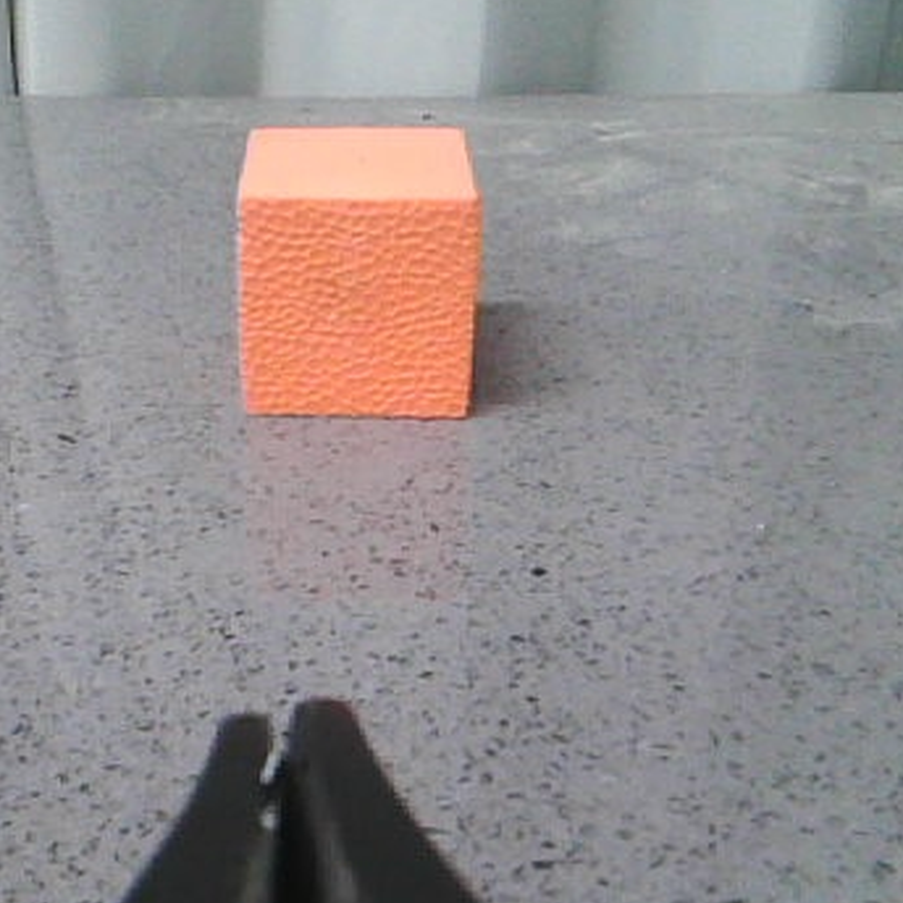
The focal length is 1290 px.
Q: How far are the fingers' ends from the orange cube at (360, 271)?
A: 21.7 centimetres.
